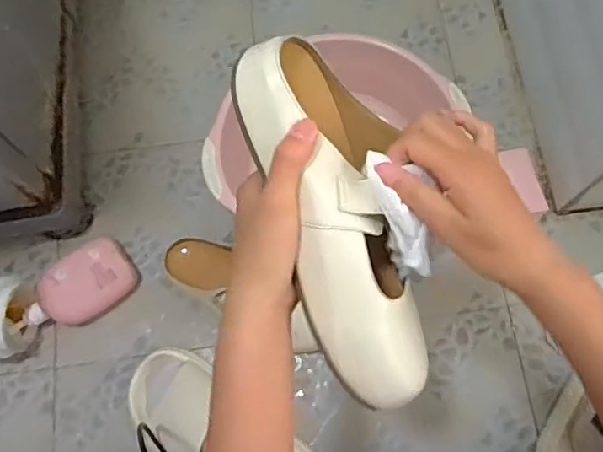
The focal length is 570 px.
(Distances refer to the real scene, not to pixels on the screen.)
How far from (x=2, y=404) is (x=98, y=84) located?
474 mm

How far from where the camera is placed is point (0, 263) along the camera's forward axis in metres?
0.818

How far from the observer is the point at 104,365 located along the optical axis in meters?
0.772

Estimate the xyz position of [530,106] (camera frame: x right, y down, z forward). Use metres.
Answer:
(0.353, -0.184, 0.849)

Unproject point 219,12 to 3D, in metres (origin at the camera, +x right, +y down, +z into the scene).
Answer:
(-0.132, -0.348, 0.920)

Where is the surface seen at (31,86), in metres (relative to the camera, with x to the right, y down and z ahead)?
(-0.329, -0.171, 0.708)

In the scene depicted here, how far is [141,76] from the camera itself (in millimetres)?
890

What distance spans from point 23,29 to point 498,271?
63.2 centimetres

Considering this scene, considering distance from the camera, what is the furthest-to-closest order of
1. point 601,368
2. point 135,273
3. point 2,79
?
1. point 135,273
2. point 2,79
3. point 601,368

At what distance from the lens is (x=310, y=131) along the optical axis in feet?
1.097

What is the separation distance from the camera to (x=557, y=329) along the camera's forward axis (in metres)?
0.341

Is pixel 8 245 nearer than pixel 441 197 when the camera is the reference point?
No

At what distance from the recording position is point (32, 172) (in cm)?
68.9

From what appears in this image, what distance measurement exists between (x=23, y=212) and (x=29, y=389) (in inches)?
9.16

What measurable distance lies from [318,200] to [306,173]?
1.8 centimetres

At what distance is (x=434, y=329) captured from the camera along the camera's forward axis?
75.7 centimetres

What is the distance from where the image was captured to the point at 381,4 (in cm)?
91.2

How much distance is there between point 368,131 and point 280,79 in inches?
3.51

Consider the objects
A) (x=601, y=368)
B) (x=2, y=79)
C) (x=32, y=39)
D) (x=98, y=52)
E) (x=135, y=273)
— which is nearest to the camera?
(x=601, y=368)

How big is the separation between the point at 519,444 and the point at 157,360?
46.6 centimetres

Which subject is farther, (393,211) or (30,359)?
(30,359)

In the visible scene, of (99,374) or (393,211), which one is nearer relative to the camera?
(393,211)

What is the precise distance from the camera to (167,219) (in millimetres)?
814
